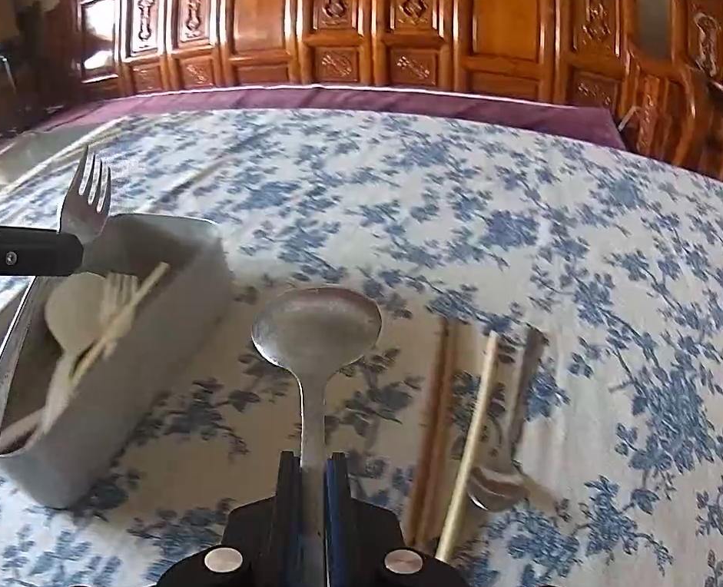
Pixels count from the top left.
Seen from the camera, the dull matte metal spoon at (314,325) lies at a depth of 15.7 cm.
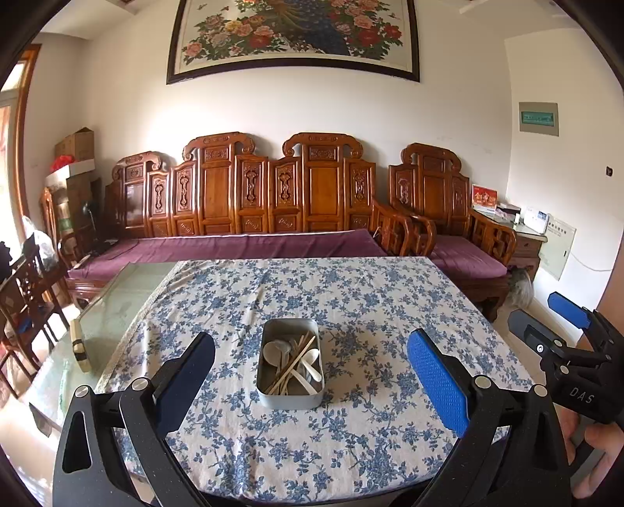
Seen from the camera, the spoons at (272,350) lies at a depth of 48.8 cm.
